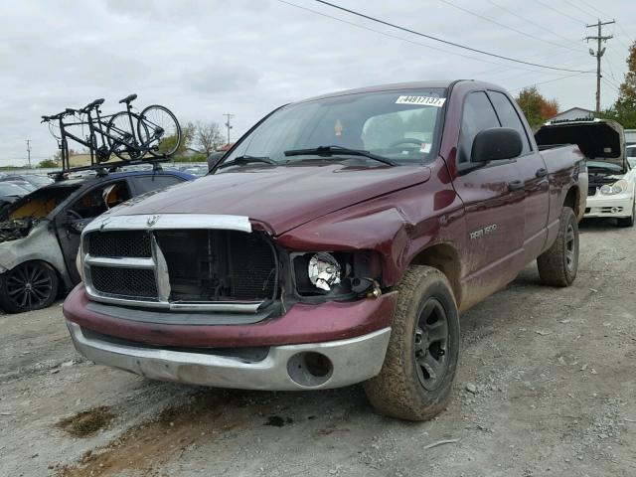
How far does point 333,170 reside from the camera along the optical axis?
11.3 feet

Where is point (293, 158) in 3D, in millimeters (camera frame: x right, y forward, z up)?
(-158, 3918, 520)

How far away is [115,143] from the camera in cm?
802

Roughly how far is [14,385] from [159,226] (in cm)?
231

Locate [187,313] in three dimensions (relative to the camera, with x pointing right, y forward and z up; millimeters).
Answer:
(-613, 2828, -352)

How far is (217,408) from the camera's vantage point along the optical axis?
3.54 m

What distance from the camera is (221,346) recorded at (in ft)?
8.75

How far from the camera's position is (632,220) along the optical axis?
35.3 feet

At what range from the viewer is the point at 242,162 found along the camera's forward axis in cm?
418

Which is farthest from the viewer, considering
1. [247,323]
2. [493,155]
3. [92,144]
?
[92,144]

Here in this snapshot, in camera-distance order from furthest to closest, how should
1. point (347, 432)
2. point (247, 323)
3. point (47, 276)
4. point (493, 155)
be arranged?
point (47, 276) > point (493, 155) > point (347, 432) > point (247, 323)

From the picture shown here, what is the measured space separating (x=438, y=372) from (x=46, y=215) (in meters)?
5.68

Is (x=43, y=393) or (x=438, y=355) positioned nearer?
(x=438, y=355)

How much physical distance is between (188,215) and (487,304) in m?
3.62

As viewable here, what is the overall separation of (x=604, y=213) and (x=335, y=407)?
28.3 feet

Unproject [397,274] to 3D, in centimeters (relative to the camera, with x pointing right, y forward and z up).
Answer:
(37, 281, -17)

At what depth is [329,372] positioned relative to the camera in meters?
2.67

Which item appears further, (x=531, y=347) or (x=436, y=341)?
(x=531, y=347)

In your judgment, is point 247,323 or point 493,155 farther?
point 493,155

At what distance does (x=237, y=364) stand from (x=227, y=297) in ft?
1.09

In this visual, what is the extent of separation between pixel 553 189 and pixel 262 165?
8.76 feet

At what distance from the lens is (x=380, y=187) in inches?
120

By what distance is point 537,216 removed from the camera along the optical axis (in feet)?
15.6
